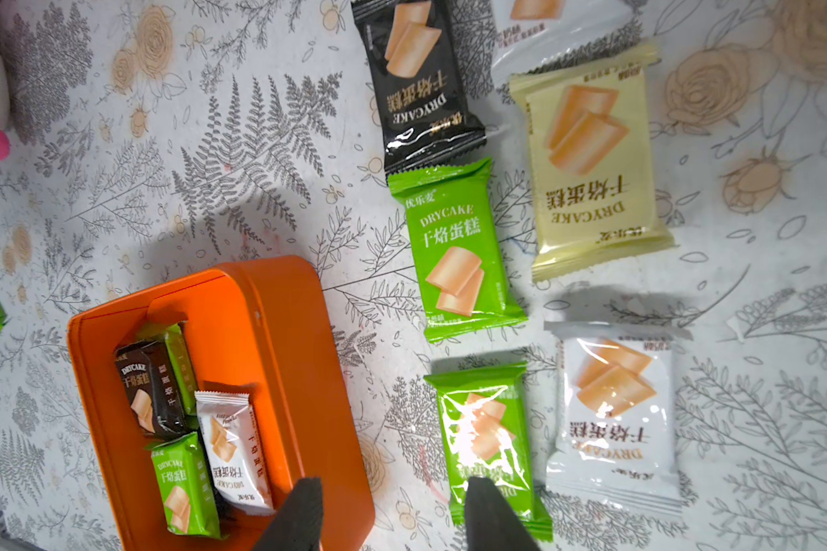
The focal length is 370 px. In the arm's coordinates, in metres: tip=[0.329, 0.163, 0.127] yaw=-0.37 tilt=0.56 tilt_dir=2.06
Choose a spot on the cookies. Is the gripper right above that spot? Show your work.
Cookies: at (459, 250)
Spot straight below the gripper: (480, 375)
Offset right in the picture ≈ -0.011 m
Offset up in the picture ≈ 0.058 m
Picture right, in the arm's axes = (cos(yaw), sin(yaw)) = (cos(-0.37), sin(-0.37)) = (0.932, -0.362)
Picture up, in the arm's axes = (-sin(yaw), cos(yaw)) = (0.362, 0.932)
Move = offset right · picture right + offset up · picture up = -0.011 · (0.932, -0.362) + 0.058 · (0.362, 0.932) = (0.011, 0.058) m
Goal = tip + move = (0.329, 0.163) + (0.011, 0.058) = (0.340, 0.221) m
Length of the move = √(0.011² + 0.058²) = 0.059 m
Lined up (within 0.02 m)? 0.059 ≥ 0.02, so no
